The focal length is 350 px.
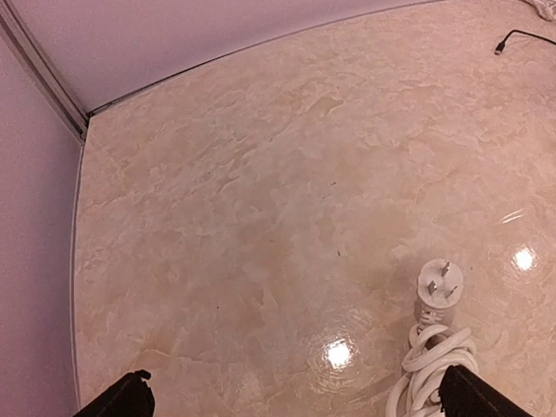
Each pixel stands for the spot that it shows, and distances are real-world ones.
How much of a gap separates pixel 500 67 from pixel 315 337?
42.1 cm

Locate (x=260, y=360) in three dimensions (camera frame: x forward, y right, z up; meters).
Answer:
(0.252, -0.014, -0.117)

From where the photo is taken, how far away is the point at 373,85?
399 mm

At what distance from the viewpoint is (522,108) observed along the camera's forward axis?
335mm

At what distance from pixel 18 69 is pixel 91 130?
157 mm

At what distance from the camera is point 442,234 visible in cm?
27.6

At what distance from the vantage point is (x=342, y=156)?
34.5 cm

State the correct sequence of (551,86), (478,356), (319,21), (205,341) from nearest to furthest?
(478,356)
(205,341)
(551,86)
(319,21)

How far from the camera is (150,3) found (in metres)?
0.429

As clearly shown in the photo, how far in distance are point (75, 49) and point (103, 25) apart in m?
0.060

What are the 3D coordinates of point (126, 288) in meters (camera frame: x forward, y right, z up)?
(0.313, -0.148, -0.077)

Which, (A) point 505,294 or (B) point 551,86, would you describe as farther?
(B) point 551,86

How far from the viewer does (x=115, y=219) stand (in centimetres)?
36.6

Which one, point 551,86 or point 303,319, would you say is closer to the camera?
point 303,319

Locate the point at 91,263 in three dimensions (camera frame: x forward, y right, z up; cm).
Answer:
(34.0, -20.4, -5.8)

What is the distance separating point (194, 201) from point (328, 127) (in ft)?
0.538

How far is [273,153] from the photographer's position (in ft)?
1.205

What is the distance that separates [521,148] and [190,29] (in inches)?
19.07

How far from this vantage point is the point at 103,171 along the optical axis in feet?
1.377

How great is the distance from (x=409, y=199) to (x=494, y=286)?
109 mm

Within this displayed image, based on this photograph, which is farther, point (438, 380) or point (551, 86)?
point (551, 86)

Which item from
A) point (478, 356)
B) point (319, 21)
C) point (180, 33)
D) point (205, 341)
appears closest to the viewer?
point (478, 356)

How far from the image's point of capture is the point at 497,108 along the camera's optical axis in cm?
34.2
